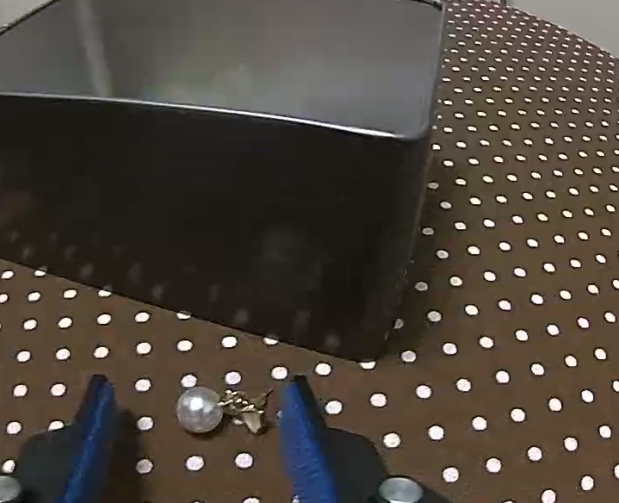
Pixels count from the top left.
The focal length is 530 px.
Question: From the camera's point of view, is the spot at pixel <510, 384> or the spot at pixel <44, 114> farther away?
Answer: The spot at pixel <510, 384>.

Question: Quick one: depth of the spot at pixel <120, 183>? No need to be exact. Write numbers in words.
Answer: Twelve centimetres.

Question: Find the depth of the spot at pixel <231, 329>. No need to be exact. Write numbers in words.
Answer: Fifteen centimetres.

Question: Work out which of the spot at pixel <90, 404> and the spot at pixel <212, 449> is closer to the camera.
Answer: The spot at pixel <90, 404>.

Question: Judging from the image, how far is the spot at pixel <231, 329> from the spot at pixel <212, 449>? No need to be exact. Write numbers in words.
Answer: Four centimetres.

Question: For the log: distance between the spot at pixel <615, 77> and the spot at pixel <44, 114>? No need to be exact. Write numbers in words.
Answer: Thirty-two centimetres.

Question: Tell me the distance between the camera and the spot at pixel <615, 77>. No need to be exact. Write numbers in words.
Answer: Twenty-eight centimetres.

